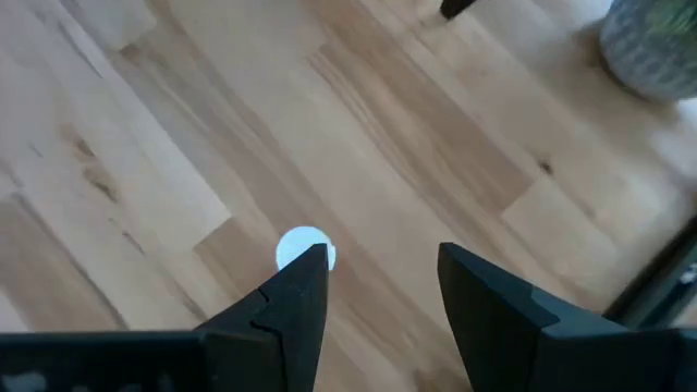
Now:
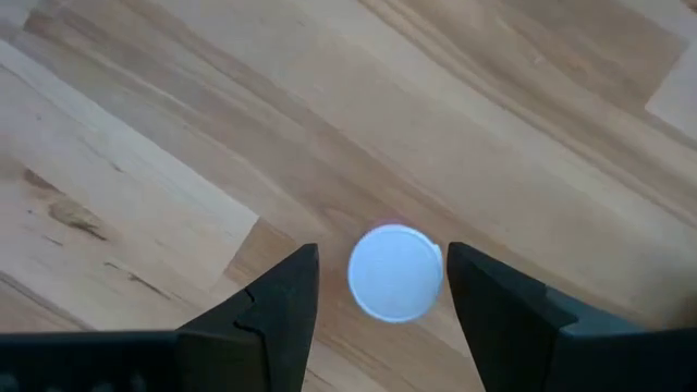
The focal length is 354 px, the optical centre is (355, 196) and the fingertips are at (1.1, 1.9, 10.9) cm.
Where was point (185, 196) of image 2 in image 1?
[185, 188]
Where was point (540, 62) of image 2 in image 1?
[441, 165]
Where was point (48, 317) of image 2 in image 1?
[54, 252]
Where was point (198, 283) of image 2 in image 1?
[171, 250]
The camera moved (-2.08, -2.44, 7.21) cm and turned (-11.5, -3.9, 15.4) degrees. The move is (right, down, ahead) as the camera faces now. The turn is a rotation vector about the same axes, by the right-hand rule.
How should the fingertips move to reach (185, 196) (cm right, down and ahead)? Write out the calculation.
Same point in image 1: (185, 188)
Lens distortion: small
With the camera's turn undone = (185, 188) rotated by (11.5, 3.9, -15.4) degrees = (206, 160)
Parallax in y = 160 - 196 = -36 px
Pixels from centre = 160 - 196 = -36 px
Depth = (focal length · move down - pixels from centre · move ahead) / parallax = (354 · (-2.44) - (-36) · 7.21) / (-36) = (-863.76 - (-259.56)) / (-36) = -604.2 / (-36) = 16.8 cm
Right of the camera = (x - centre x) · depth / focal length = (185 - 355) · 16.8 / 354 = -8.1 cm
Down from the camera = (y - centre y) · depth / focal length = (196 - 196) · 16.8 / 354 = 0.0 cm
From the fingertips = (right, down, depth) - fingertips = (-8.1, 0.0, 16.8) - (1.1, 1.9, 10.9) = (-9.2, -1.9, 5.9) cm
Between the fingers? no
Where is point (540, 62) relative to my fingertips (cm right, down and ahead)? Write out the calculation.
Same point in image 1: (441, 165)
Lens distortion: small
With the camera's turn undone = (441, 165) rotated by (11.5, 3.9, -15.4) degrees = (449, 64)
Parallax in x = 449 - 540 = -91 px
Pixels from centre = 449 - 355 = 94 px
Depth = (focal length · move right - pixels from centre · move ahead) / parallax = (354 · (-2.08) - 94 · 7.21) / (-91) = (-736.32 - 677.74) / (-91) = -1414.06 / (-91) = 15.5 cm
Right of the camera = (x - centre x) · depth / focal length = (540 - 355) · 15.5 / 354 = 8.1 cm
Down from the camera = (y - centre y) · depth / focal length = (62 - 196) · 15.5 / 354 = -5.9 cm
From the fingertips = (right, down, depth) - fingertips = (8.1, -5.9, 15.5) - (1.1, 1.9, 10.9) = (7.0, -7.8, 4.6) cm
Between the fingers? no
